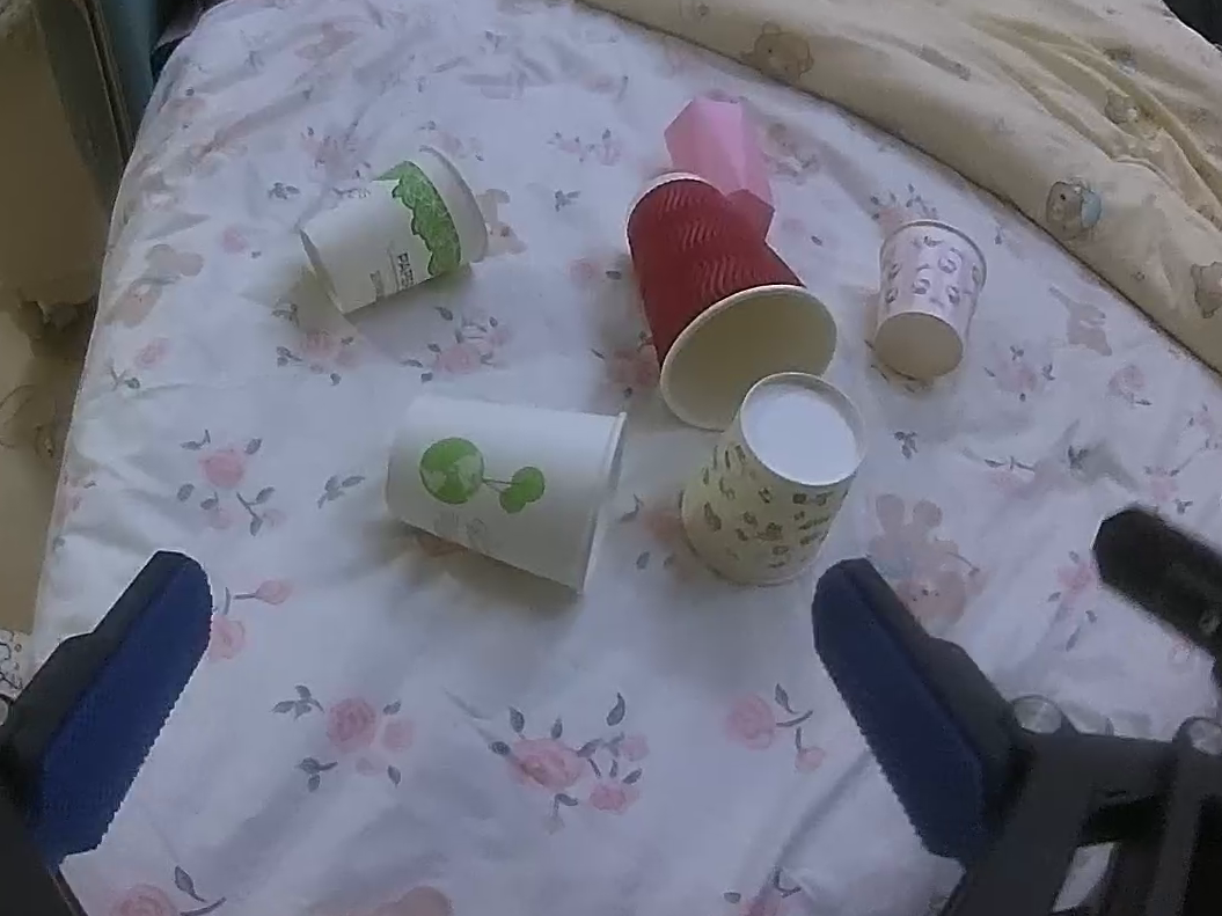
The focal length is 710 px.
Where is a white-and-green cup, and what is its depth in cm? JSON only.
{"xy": [396, 247], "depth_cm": 35.2}
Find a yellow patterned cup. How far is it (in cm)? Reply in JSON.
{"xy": [778, 490], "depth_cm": 24.6}
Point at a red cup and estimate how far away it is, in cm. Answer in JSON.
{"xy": [721, 299], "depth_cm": 29.3}
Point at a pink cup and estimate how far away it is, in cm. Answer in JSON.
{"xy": [721, 148], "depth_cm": 42.8}
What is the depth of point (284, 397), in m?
0.334
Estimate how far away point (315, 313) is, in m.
0.372
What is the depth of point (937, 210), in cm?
45.0
